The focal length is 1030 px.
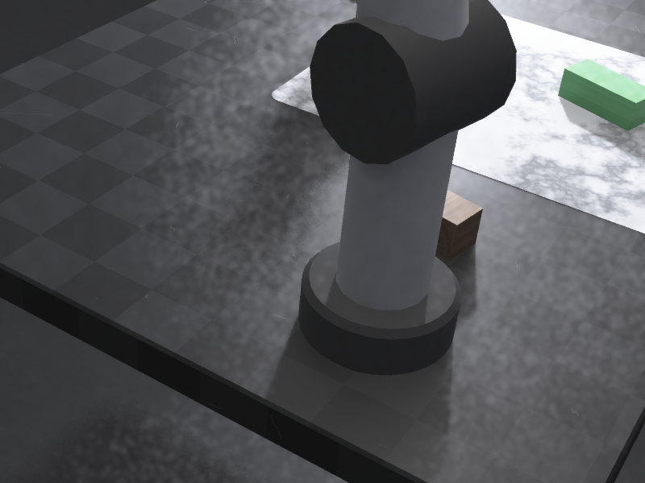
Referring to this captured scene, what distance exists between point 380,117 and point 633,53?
554 millimetres

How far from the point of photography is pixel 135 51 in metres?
0.885

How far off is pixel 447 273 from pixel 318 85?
0.506ft

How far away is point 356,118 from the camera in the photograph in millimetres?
506

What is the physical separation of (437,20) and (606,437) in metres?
0.246

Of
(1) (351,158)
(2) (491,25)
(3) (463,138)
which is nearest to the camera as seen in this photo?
(2) (491,25)

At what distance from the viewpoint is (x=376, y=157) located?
50.6 cm

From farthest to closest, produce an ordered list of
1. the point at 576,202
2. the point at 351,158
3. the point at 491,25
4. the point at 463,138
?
the point at 463,138 → the point at 576,202 → the point at 351,158 → the point at 491,25

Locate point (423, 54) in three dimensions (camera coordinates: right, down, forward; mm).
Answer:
(47, -87, 477)

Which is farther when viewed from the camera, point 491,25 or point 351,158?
point 351,158

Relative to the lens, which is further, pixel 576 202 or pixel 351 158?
pixel 576 202

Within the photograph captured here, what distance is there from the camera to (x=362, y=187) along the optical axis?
54.0cm

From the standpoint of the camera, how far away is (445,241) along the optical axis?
675 mm

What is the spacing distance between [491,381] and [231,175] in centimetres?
25.5

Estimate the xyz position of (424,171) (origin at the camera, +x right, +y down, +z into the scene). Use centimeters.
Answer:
(5.2, -3.6, 52.4)

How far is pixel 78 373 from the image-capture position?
151.3 centimetres

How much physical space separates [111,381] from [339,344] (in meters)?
0.993

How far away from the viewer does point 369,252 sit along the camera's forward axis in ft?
1.828

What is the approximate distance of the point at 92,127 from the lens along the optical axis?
77.7 cm

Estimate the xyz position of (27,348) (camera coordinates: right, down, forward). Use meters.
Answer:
(-0.442, 0.161, 1.545)

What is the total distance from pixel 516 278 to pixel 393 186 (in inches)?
6.86

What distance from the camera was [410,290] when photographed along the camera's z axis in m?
0.574
